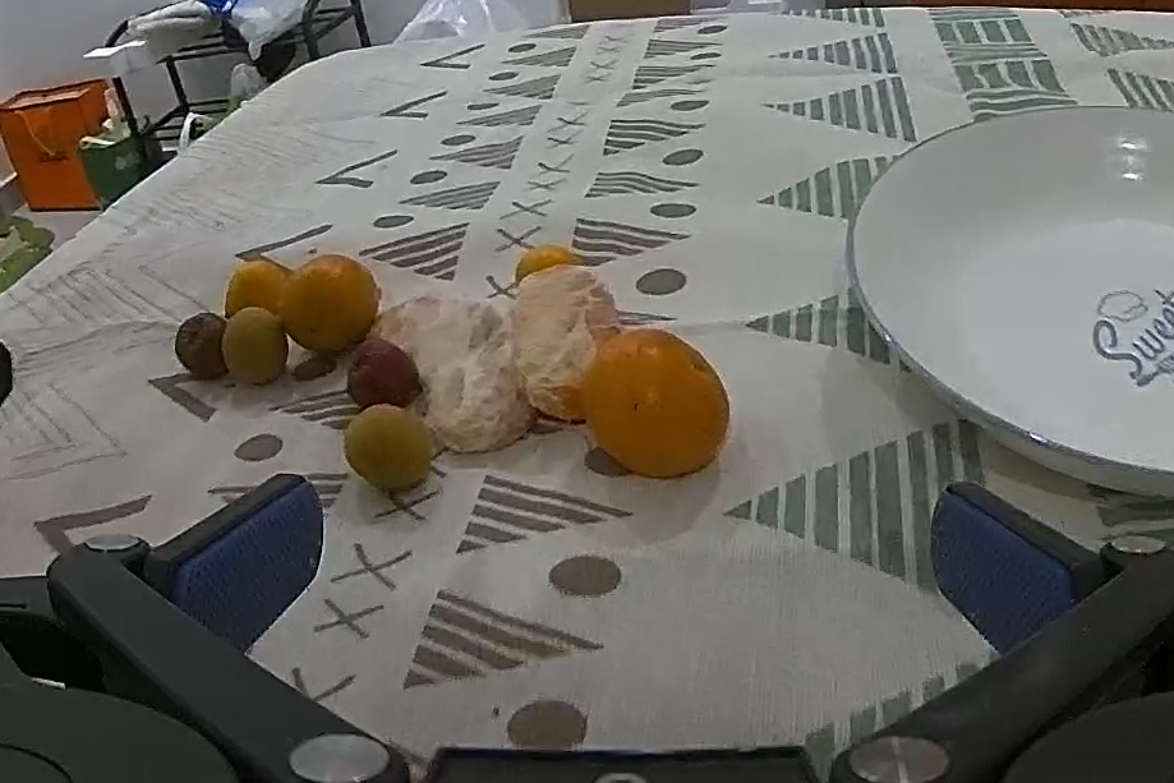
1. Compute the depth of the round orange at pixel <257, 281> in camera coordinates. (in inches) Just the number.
14.7
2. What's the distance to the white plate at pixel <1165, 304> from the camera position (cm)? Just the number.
28.8
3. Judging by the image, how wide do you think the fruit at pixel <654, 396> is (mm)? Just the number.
40
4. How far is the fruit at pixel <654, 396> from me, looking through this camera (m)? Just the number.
0.260
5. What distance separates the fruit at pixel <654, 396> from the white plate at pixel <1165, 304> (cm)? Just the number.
18.0
